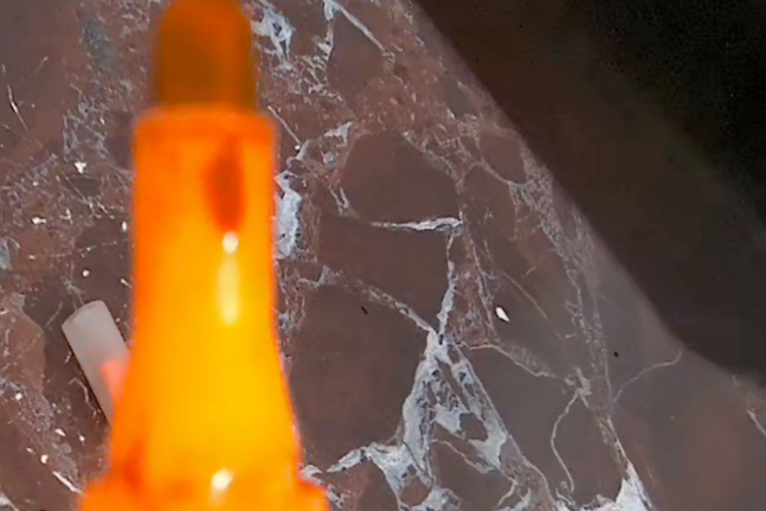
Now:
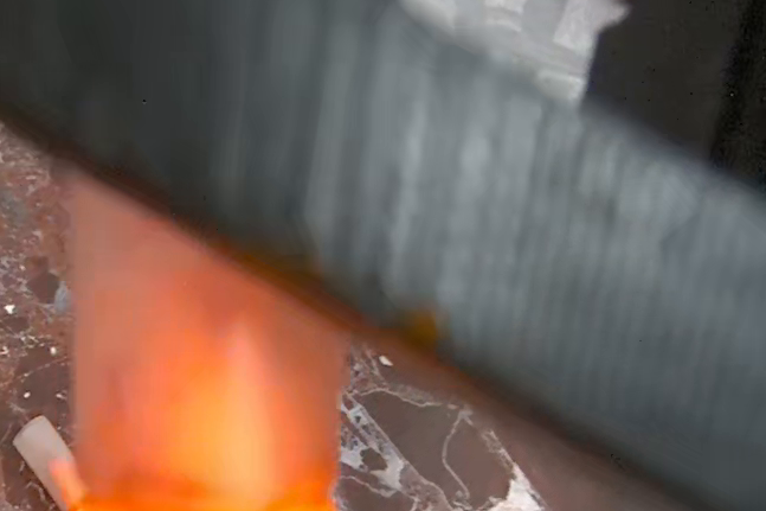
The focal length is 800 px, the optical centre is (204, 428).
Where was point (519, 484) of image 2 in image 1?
[631, 486]
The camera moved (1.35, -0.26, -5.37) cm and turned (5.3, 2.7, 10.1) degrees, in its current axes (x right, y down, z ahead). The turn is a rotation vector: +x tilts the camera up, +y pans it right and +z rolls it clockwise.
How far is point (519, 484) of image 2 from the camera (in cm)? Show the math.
Same point in image 1: (631, 486)
Lens distortion: small
Corrected for the turn = (631, 486) rotated by (-5.3, -2.7, -10.1) degrees = (596, 487)
Shift in x = 596 − 519 = 77 px
Pixels from centre = 596 − 204 = 392 px
Depth = (focal length × move right − pixels from centre × move ahead) ÷ shift = (800 × 1.35 − 392 × (-5.37)) ÷ 77 = (1080 − (-2105.04)) ÷ 77 = 3185.04 ÷ 77 = 41.4 cm
